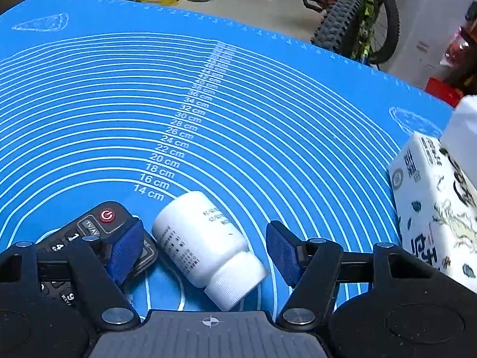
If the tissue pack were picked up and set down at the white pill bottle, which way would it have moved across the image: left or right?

Left

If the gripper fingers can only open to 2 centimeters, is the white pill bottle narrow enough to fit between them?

No

